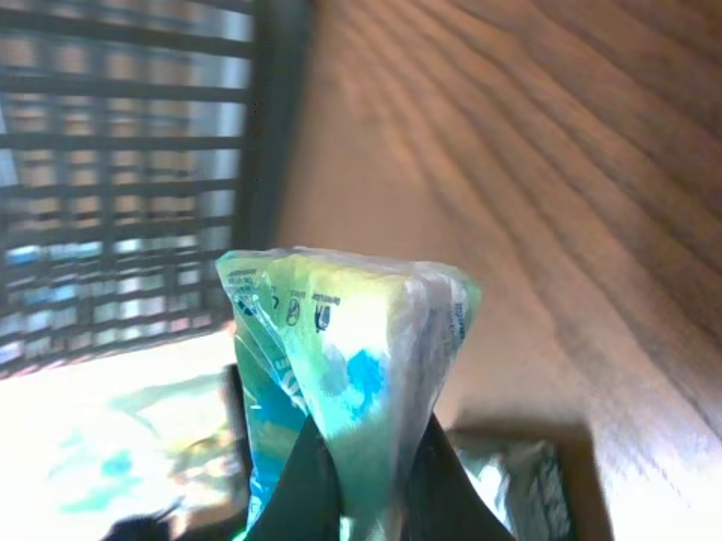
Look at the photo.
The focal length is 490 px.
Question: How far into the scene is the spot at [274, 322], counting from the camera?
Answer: 90 millimeters.

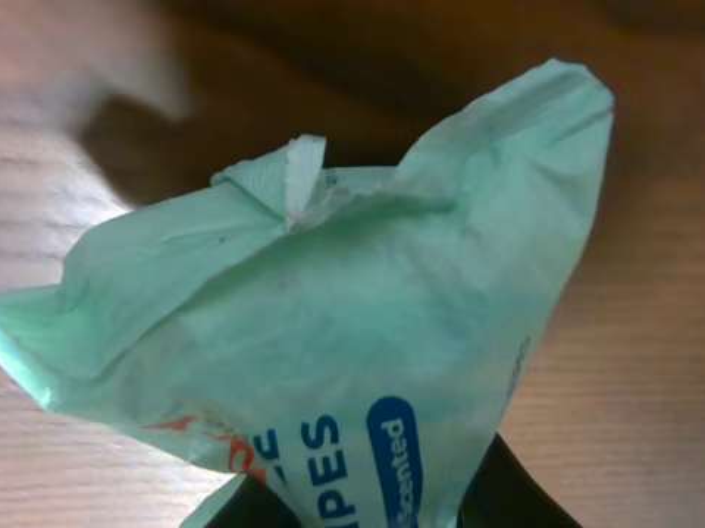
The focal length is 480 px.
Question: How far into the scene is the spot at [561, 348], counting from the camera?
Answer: 106 millimeters.

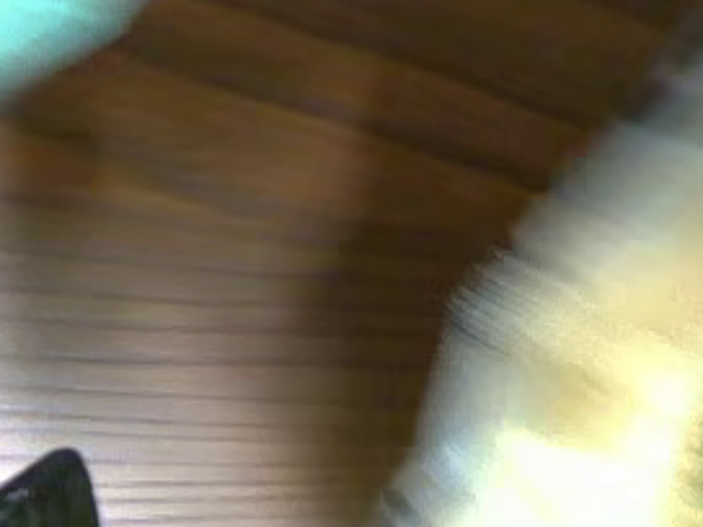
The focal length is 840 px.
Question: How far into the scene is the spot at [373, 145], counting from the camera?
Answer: 159 millimeters.

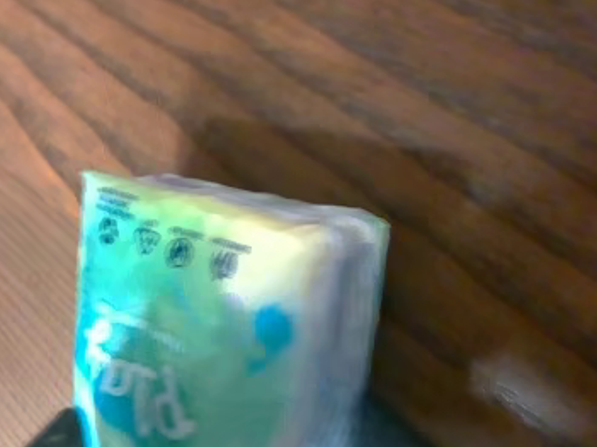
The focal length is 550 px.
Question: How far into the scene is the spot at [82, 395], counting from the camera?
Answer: 90 millimeters.

